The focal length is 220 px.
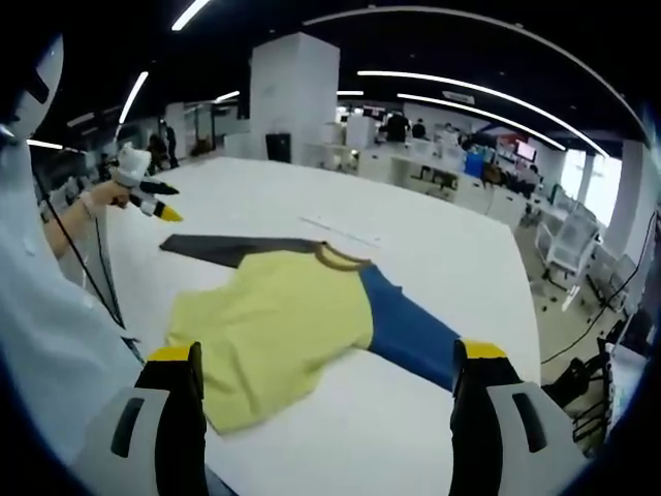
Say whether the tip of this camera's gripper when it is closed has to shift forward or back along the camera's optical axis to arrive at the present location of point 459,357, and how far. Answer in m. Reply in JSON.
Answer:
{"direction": "back", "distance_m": 0.041}

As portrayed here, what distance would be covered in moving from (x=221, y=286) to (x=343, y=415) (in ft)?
1.072

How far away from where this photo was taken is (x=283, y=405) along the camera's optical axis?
8.81 inches

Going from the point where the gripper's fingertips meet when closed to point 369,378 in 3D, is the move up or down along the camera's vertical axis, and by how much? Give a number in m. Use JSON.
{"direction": "down", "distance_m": 0.126}

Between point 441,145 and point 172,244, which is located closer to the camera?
point 172,244

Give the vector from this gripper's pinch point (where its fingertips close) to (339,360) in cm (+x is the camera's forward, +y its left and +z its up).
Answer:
(16.3, -0.7, -10.7)

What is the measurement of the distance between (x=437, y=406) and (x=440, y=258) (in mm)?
394

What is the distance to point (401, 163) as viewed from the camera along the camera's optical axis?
2505mm

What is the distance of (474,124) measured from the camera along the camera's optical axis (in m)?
4.274

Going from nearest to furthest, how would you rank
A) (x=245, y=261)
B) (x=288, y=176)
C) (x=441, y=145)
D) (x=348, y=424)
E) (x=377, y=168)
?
(x=348, y=424), (x=245, y=261), (x=288, y=176), (x=441, y=145), (x=377, y=168)

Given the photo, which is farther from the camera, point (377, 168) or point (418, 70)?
point (418, 70)

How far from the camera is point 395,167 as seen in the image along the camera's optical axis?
238.9 cm

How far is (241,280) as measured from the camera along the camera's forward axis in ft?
1.336

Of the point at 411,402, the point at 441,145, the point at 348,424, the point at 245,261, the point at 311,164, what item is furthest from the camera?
the point at 311,164

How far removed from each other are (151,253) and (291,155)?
2.729 meters

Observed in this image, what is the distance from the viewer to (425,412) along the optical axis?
0.211 metres

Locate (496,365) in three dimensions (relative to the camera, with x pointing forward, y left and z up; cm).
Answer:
(6.5, -7.5, -5.2)

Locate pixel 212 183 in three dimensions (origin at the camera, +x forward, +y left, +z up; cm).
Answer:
(102.1, 61.3, 35.0)

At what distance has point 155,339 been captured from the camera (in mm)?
269

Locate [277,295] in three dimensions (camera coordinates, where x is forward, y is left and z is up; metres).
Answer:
(0.393, 0.092, -0.086)

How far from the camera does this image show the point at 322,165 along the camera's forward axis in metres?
3.168

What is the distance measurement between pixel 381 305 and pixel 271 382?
0.764ft

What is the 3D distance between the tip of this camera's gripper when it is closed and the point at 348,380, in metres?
0.186

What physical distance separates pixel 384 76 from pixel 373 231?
6302 mm

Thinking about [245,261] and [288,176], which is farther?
[288,176]

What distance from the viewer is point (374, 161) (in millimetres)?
2311

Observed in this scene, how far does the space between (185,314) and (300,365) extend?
22.9cm
